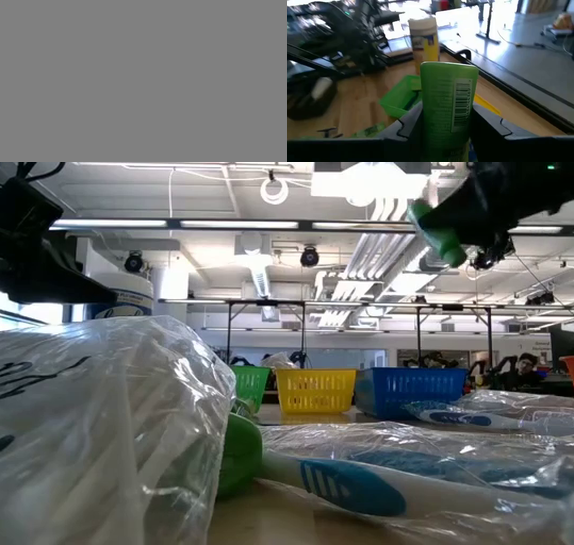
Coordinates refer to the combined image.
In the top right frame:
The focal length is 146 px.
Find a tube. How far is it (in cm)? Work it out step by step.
Pixel: (448, 101)
Endpoints: (423, 111), (471, 111)
Apparent size = 471 - 423 = 48 px
Physical size ≈ 2.8 cm
Distance from the camera = focal length * physical size / apparent size = 146 * 2.8 / 48 = 8.5 cm
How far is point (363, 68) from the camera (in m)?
0.65
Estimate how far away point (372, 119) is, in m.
0.42
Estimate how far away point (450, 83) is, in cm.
8.0
